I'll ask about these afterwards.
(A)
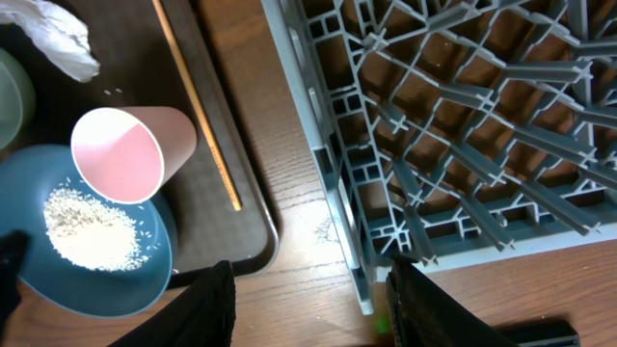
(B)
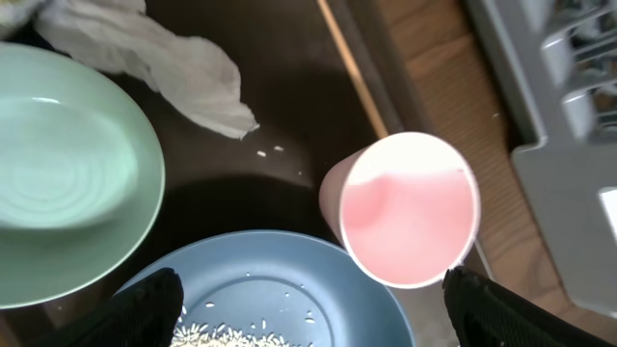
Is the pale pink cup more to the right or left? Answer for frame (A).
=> Left.
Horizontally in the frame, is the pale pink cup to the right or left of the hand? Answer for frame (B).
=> Right.
